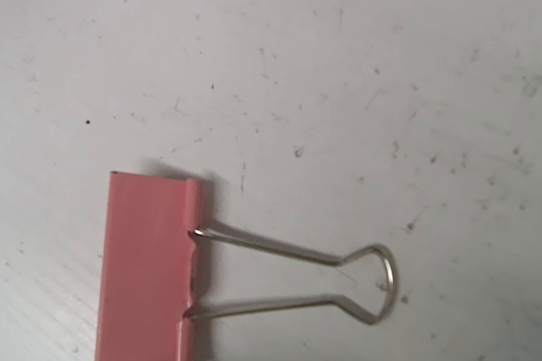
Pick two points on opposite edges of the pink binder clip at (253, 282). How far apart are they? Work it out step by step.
Real size ≈ 8.1 cm
Opposite edges: (102, 271), (396, 294)
Size in the image = √((396 − 102)² + (294 − 271)²) = 295 px
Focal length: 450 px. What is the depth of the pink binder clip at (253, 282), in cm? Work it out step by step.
Depth = focal length × real size ÷ size in the image = 450 × 8.1 ÷ 295 = 12.4 cm
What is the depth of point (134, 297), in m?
0.122
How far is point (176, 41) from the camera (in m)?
0.145
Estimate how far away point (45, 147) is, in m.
0.149
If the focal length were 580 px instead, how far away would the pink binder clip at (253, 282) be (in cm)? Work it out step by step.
Depth = focal length × real size ÷ size in the image = 580 × 8.1 ÷ 295 = 15.9 cm
